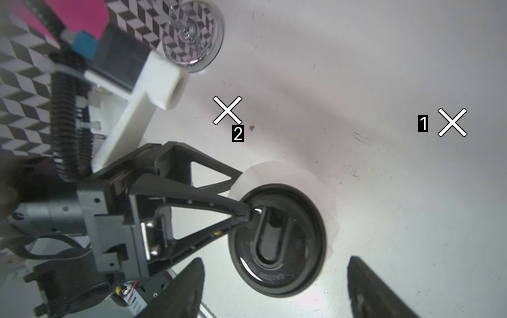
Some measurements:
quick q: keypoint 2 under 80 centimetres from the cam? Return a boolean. true
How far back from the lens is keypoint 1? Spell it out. twenty-seven centimetres
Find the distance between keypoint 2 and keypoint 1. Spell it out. thirty-eight centimetres
